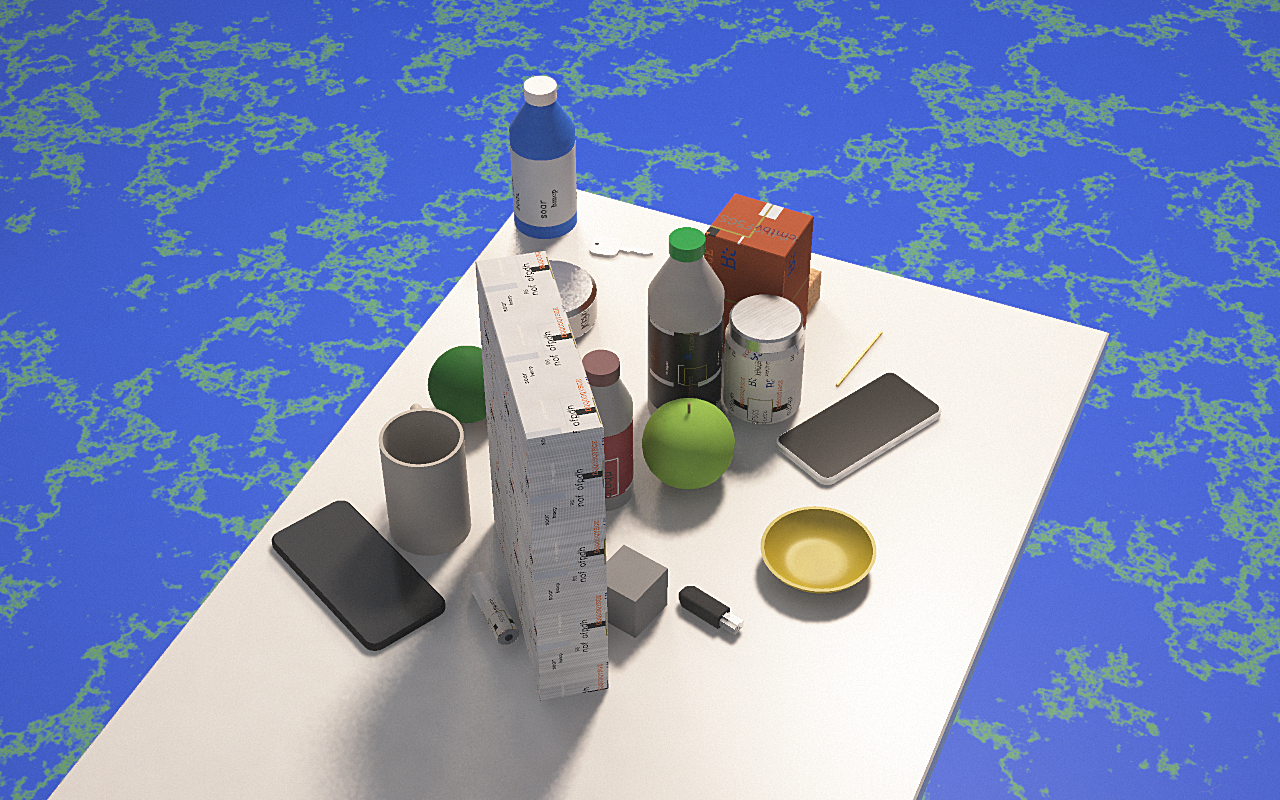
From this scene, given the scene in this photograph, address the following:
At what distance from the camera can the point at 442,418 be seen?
5.291 ft

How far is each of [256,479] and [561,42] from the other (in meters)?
1.11

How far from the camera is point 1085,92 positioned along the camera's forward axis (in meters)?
3.32

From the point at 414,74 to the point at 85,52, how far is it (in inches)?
22.26

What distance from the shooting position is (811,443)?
1716 mm

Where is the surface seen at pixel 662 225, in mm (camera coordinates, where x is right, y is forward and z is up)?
(22, 1949, 168)

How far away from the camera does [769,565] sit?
5.244 ft

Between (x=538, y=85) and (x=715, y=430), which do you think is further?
(x=538, y=85)

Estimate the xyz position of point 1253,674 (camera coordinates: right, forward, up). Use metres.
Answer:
(0.737, 2.428, -0.330)

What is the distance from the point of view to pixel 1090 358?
180.7 centimetres

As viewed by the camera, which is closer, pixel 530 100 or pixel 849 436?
pixel 849 436

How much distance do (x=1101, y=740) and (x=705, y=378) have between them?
2.985ft

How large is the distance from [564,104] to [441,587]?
71.13 inches

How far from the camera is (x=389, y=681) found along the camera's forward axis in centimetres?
153.9

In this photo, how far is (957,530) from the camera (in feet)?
5.42

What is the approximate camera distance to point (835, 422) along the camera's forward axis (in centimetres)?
173.5

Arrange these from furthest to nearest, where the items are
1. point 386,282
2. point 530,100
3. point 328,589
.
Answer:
point 386,282, point 530,100, point 328,589
